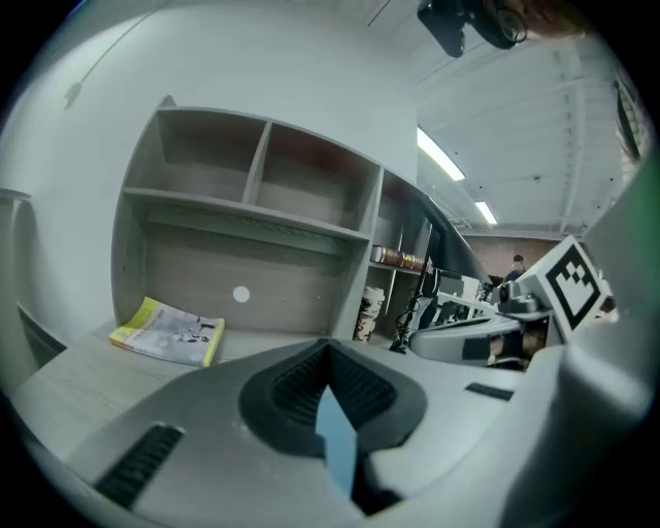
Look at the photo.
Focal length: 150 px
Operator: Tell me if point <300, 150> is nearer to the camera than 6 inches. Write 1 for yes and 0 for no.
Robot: 0
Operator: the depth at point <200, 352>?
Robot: It's 9.9 inches away.
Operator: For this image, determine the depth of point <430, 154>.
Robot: It's 58.2 inches away.
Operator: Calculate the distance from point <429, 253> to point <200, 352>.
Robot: My estimate is 24.2 inches.
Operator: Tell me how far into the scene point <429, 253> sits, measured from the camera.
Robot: Roughly 15.3 inches from the viewpoint.
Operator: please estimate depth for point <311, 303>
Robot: 19.4 inches.
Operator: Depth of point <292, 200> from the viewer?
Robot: Close to 17.0 inches.
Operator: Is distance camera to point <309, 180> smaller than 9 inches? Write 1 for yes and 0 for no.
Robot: 0
